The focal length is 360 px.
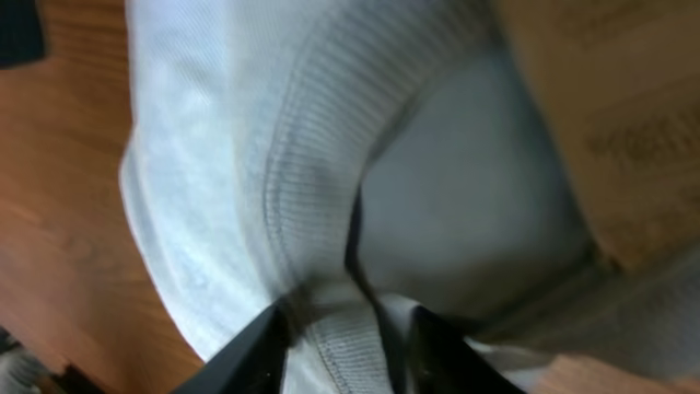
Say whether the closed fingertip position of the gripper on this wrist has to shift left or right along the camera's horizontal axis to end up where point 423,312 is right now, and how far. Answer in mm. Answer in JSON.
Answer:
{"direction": "right", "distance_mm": 19}

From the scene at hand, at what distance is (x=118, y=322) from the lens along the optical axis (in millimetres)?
282

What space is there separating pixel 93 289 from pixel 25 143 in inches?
4.79

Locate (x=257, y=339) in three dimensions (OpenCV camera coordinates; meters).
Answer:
(-0.018, 0.029, 0.072)

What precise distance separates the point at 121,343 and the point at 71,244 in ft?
0.298

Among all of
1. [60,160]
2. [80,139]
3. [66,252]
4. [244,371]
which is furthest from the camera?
[66,252]

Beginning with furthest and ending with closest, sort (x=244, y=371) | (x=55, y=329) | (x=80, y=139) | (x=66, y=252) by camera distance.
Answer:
(x=55, y=329)
(x=66, y=252)
(x=80, y=139)
(x=244, y=371)

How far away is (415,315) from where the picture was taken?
90 millimetres

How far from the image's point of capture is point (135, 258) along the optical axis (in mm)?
231

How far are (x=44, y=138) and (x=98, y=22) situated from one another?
120 mm

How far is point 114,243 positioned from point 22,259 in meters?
0.208

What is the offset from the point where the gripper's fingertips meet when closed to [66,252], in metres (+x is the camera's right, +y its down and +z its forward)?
(-0.231, 0.012, 0.195)

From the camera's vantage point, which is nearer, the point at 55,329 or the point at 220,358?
the point at 220,358

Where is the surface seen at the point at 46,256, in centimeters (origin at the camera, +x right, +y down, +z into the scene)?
(-27.1, 5.5, 31.7)

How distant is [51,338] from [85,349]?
0.289 ft

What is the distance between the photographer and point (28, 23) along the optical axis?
8.3 centimetres

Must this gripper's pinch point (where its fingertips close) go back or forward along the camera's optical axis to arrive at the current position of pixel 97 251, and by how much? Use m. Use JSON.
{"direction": "forward", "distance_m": 0.162}

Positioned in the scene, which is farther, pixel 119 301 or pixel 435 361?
pixel 119 301

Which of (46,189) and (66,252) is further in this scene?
(66,252)

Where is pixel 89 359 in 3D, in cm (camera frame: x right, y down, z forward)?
(-25.8, 16.5, 35.2)

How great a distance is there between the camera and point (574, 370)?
0.110 meters

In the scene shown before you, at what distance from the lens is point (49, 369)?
0.443 metres

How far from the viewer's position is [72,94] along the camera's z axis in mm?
204

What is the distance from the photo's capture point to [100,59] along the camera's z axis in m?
0.180

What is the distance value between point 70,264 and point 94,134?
0.151 meters

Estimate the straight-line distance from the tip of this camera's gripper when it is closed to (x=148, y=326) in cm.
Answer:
22.5

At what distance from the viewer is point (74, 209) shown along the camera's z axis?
254 millimetres
